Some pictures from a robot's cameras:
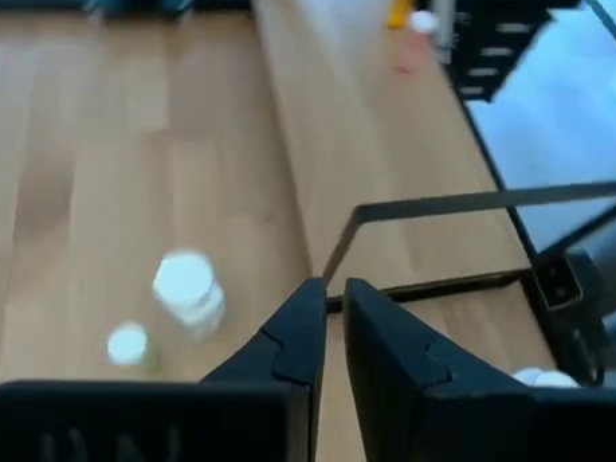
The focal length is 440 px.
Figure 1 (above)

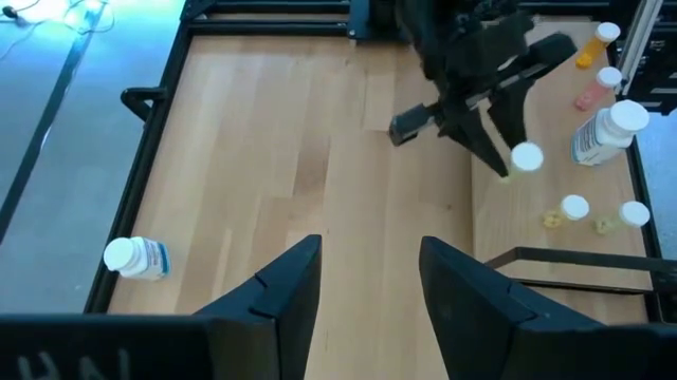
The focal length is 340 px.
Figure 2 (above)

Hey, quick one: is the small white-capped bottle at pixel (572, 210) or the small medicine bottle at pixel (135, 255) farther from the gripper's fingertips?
small medicine bottle
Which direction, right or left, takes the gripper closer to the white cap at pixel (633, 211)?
right
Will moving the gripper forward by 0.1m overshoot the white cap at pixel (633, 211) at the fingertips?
no
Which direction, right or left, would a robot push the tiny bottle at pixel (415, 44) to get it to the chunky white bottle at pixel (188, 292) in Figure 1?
left
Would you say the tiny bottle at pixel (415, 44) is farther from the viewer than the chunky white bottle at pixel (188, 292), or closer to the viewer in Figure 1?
farther
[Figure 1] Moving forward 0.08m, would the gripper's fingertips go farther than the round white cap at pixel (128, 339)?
no
